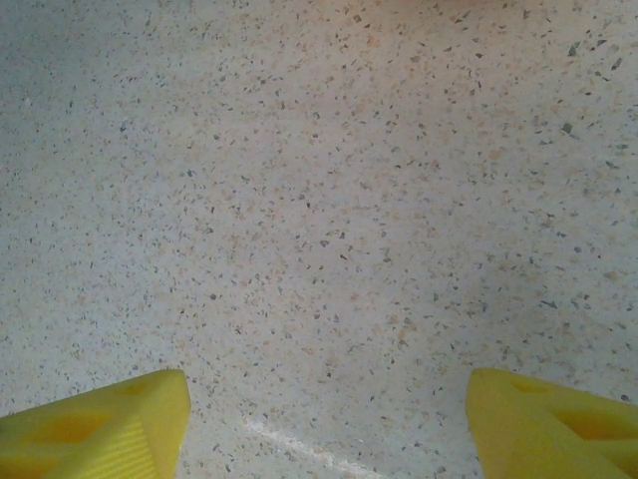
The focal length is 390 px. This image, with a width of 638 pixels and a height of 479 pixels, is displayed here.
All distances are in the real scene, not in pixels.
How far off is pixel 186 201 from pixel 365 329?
0.128m

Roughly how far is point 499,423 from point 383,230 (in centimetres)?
10.7

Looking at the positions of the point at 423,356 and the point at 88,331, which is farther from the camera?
the point at 88,331

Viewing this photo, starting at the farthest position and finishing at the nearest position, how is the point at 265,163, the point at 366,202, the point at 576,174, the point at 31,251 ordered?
the point at 31,251, the point at 265,163, the point at 366,202, the point at 576,174

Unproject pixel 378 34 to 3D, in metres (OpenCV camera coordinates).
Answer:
(0.028, -0.101, 0.188)

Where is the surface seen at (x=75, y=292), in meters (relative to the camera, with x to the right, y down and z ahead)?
(-0.165, 0.033, 0.260)

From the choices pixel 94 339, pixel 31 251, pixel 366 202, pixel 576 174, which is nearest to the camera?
pixel 576 174

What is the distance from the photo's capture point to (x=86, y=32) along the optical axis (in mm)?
287

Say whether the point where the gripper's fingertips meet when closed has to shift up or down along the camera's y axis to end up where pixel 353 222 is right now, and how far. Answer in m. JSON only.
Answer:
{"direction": "up", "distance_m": 0.045}

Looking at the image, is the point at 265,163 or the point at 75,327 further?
the point at 75,327

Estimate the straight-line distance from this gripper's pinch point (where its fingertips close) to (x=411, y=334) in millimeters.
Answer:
82

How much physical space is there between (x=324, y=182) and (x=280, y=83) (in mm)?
63

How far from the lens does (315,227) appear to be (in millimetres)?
191

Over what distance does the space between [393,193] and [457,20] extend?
0.082m

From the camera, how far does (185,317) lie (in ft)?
0.715

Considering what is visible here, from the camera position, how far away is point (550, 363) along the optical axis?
0.144 metres

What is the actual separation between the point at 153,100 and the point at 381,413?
22.8cm

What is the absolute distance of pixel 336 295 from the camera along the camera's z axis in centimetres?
18.2

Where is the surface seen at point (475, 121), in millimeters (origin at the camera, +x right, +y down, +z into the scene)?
(66, -52, 165)

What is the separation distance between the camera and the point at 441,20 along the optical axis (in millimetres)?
176

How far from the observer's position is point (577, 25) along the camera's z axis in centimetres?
15.2

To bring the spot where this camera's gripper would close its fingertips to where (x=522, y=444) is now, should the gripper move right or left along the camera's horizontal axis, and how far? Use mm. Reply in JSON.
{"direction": "right", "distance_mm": 35}

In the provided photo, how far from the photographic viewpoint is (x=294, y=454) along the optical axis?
18.2cm

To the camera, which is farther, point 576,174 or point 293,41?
point 293,41

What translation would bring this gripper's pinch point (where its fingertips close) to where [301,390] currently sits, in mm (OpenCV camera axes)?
(-10, 35, 91)

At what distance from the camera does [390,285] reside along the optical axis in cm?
17.2
